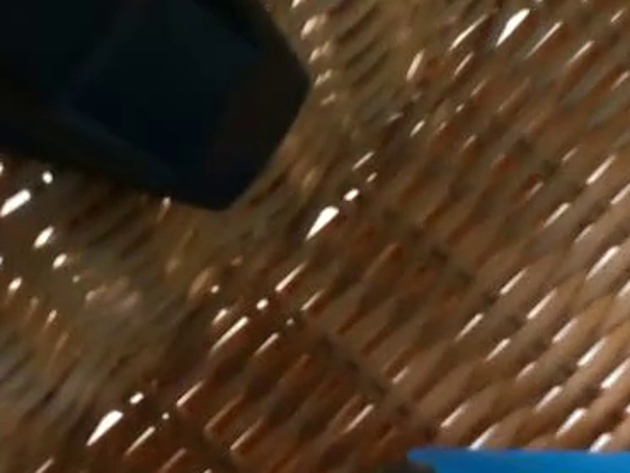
**Question:** For this image, determine the depth of pixel (246, 80). I need it in cm.
**Answer:** 13.2

**Question:** 20 cm: is pixel (45, 148) farther than that from the camera?
**Answer:** no

**Question:** Pixel (137, 94) is how far from the camera? I need it in cm.
**Answer:** 12.1

**Question:** Please tell me the depth of pixel (154, 92) as seen from the camera. I need it in cm.
**Answer:** 12.3

**Question:** For this image, determine the depth of pixel (210, 91). I need it in cm.
**Answer:** 12.9

**Question:** Depth estimate for pixel (123, 121), please. I need it in cm.
**Answer:** 12.2

**Question:** Distance of pixel (217, 170) from the lens? I need it in cm.
**Answer:** 13.8

